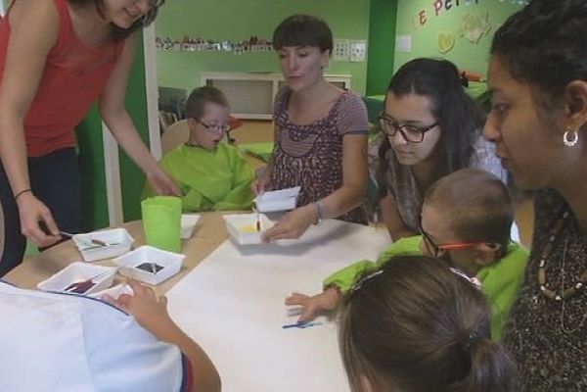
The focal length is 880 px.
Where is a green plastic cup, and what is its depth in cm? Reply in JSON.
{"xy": [162, 222], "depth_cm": 194.6}
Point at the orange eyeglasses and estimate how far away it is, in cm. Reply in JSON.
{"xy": [451, 246], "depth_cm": 163.7}
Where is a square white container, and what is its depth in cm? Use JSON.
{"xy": [79, 276], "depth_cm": 180.1}
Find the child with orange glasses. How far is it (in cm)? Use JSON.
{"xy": [452, 241], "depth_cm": 165.4}
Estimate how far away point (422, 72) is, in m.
1.939
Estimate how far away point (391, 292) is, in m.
1.272
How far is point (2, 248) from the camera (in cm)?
212.4
